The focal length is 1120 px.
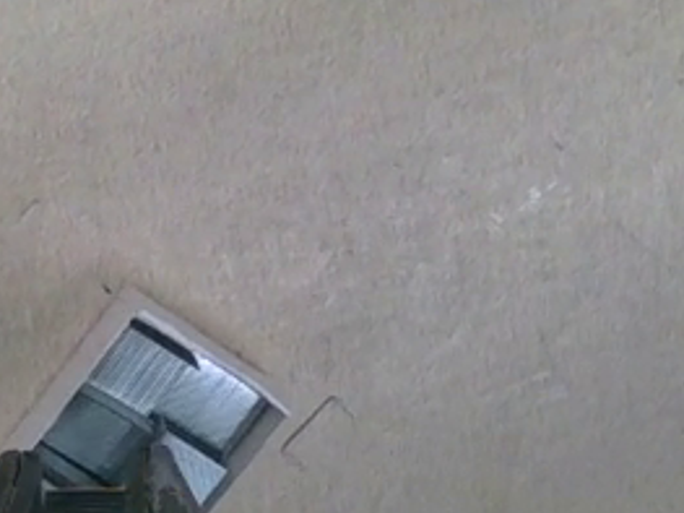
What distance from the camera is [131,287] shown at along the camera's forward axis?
0.168m

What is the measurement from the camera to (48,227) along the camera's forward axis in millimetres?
163

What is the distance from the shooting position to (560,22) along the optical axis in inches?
7.02

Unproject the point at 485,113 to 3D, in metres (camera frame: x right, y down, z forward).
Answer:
(0.021, -0.022, 0.179)

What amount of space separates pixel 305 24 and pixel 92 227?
1.71 inches

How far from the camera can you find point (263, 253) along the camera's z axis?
17.4 cm

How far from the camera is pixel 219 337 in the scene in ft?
0.577

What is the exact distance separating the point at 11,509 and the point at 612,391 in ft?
0.393

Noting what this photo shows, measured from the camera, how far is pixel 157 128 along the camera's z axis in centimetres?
16.3

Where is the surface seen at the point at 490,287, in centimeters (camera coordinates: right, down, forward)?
(2.3, 0.5, 18.8)

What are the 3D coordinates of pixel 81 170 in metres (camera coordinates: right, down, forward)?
(-0.039, -0.013, 0.162)

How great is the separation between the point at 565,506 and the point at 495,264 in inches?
1.91

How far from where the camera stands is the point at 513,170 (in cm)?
18.3

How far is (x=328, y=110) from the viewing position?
17.1 centimetres

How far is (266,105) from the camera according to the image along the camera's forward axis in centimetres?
16.8
